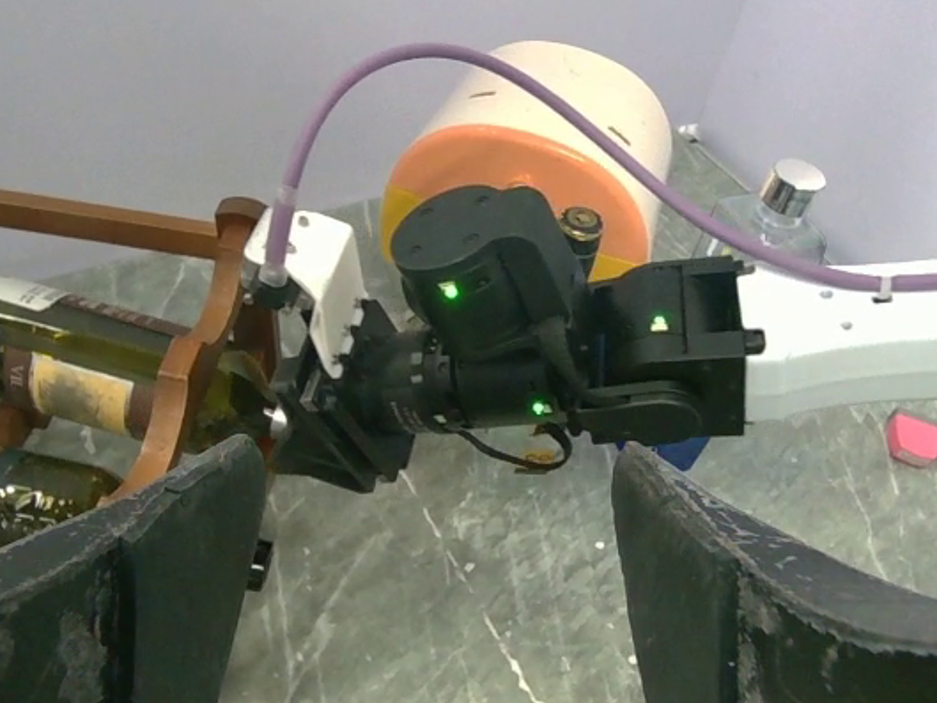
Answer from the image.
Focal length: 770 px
If the camera image is displayed rotated a half-turn, which side, left or right, would the dark green wine bottle @ (x=7, y=339) be on relative to the cap @ (x=796, y=179)?

Right

Sweeping right in the camera image, does the gripper travel toward or away from the cap @ (x=796, y=179)?

Toward

